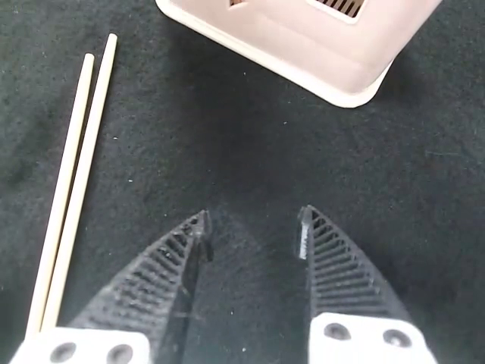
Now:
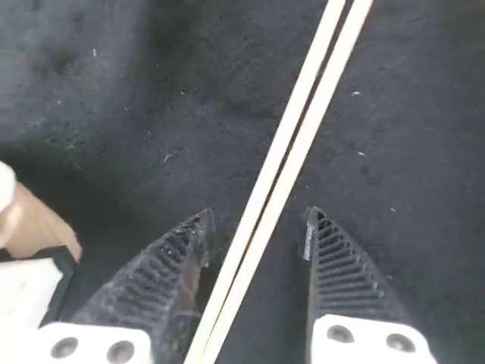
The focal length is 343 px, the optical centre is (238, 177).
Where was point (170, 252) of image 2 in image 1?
on the gripper
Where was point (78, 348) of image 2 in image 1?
on the gripper
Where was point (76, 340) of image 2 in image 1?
on the gripper
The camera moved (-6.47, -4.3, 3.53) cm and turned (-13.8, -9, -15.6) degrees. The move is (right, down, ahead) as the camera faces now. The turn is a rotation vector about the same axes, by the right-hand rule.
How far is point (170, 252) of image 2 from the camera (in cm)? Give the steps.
Match in image 1: it moves with the camera, so can't triangulate
Depth: about 10.7 cm
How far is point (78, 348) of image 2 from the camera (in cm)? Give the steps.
Match in image 1: it moves with the camera, so can't triangulate
Depth: about 7.3 cm
